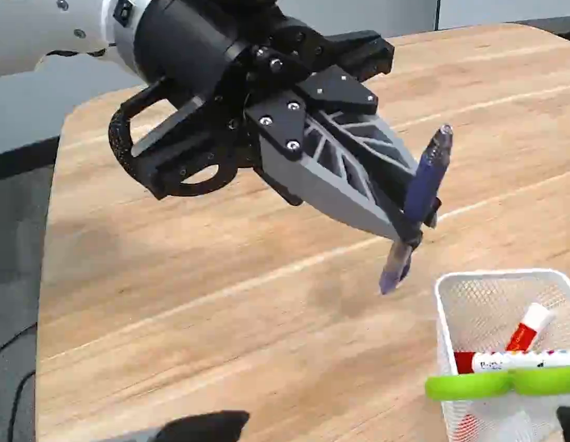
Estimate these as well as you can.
Tell me if point (318, 383) is farther away than the slim blue pen at (423, 185).
yes
Could you check if the green-handled scissors at (506, 385) is closer to the camera than 100 millimeters?
no
Give me the direct distance from the slim blue pen at (423, 185) to the green-handled scissors at (506, 385). A rough figure will do.
98 millimeters
Tell me how far it is between point (209, 95) and point (318, 383). A rough figure will do.
249 millimeters
Identify whichever of point (209, 95) and point (456, 343) lies farther from the camera.
point (456, 343)
Let me know the depth of point (496, 62). A rough figure will do.
872 millimeters
For this image, determine the depth of point (254, 1). A rough figure will do.
227 millimeters
Point (327, 407) and point (527, 286): which one is nearer to the camera?
point (527, 286)
